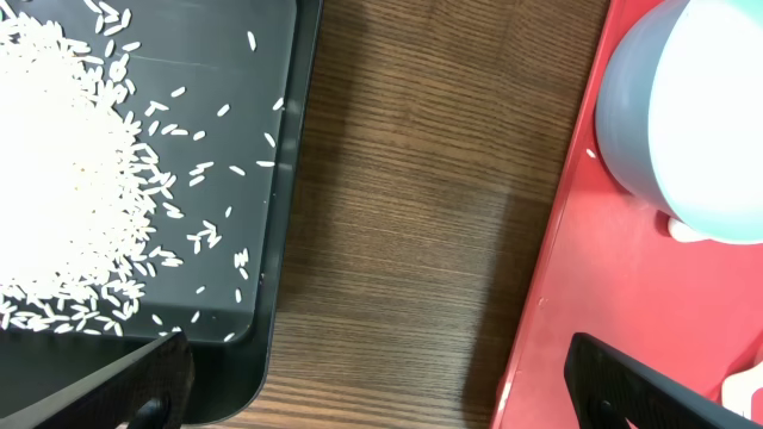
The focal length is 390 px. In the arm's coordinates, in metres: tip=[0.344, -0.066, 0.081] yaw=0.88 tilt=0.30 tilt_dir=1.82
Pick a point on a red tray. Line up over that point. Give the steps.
Red tray: at (661, 296)
Where the gripper would land: (346, 244)
Error right in the picture ≈ 0.184 m
Error up in the picture ≈ -0.040 m
Picture right, in the arm's axes = (cos(yaw), sin(yaw)) = (cos(0.88), sin(0.88)) = (0.637, 0.771)
Picture up, in the arm's axes = (-sin(yaw), cos(yaw)) = (-0.771, 0.637)
Move = error right × picture right + error up × picture up = 0.184 × (0.637, 0.771) + (-0.040) × (-0.771, 0.637) = (0.148, 0.116) m
Goal = tip + move = (0.344, -0.066) + (0.148, 0.116) = (0.492, 0.050) m
Length of the move = √(0.148² + 0.116²) = 0.188 m
Lined up before the move (within 0.02 m)? 0.188 ≥ 0.02, so no
